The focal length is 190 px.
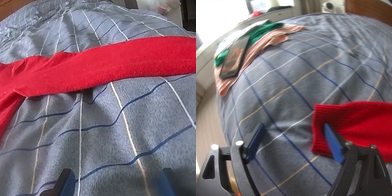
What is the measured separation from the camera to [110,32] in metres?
0.366

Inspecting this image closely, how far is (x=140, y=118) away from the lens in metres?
0.149

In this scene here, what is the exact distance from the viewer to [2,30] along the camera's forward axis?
1.340 m

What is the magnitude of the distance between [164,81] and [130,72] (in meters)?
0.044

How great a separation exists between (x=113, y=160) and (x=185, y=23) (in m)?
1.948

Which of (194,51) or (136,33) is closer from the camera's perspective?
(194,51)

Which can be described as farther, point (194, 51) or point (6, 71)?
point (6, 71)

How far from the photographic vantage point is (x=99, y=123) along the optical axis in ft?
0.579

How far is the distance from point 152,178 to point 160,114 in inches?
2.09

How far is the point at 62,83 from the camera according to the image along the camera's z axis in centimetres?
24.3

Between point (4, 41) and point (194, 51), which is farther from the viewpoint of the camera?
point (4, 41)

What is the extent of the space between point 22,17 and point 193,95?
4.922 ft

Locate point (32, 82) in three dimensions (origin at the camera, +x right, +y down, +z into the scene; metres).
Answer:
(-0.102, -0.026, 0.283)

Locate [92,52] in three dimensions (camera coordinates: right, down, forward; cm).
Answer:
(-0.9, -7.5, 30.3)

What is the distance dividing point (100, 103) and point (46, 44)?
357 mm

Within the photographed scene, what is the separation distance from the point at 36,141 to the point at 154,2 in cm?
156.9

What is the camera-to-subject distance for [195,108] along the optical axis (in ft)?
0.431

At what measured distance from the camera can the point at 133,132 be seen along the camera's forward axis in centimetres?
14.2

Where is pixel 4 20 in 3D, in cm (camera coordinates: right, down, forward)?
(-82.0, -69.6, 142.7)

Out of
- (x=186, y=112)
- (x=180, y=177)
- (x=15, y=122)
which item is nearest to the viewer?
(x=180, y=177)

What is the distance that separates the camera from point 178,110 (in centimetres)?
13.7

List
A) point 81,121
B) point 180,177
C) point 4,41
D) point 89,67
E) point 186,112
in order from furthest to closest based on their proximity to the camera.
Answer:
point 4,41, point 89,67, point 81,121, point 186,112, point 180,177

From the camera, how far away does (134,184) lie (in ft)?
0.356
